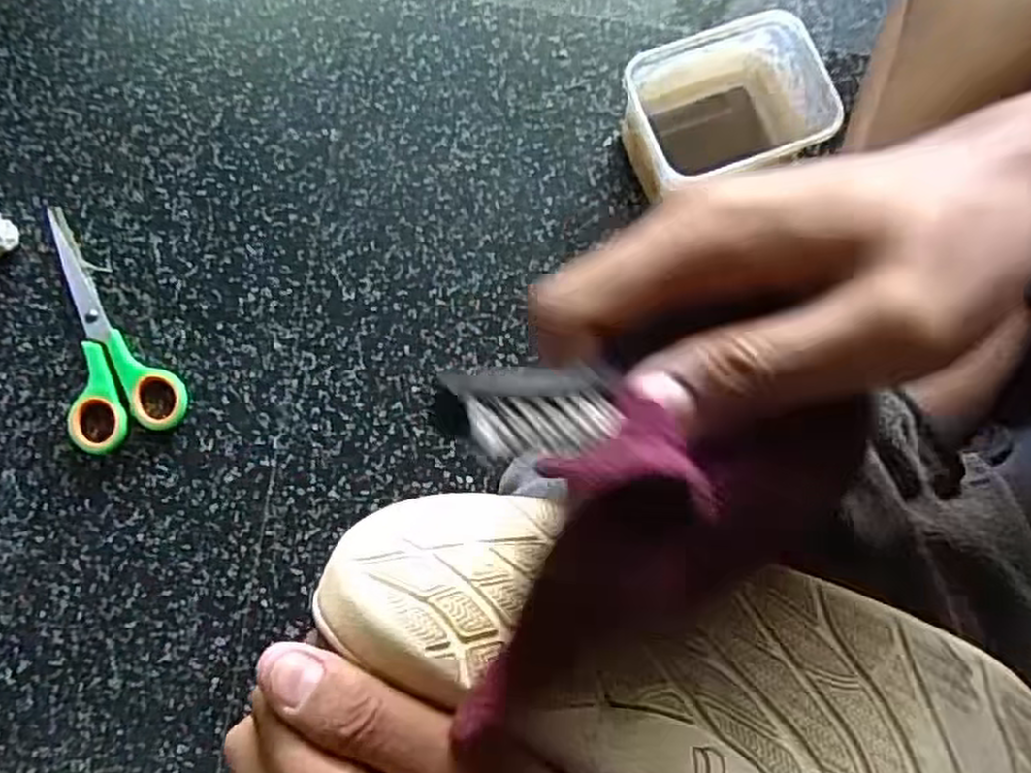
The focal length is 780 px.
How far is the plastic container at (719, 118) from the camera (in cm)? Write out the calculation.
Edges: (620, 139), (828, 70)
Real size ~ 12.6 cm
Apparent size = sqrt((828 - 620)**2 + (139 - 70)**2) = 219 px
Distance = focal length * real size / apparent size = 780 * 12.6 / 219 = 44.9 cm
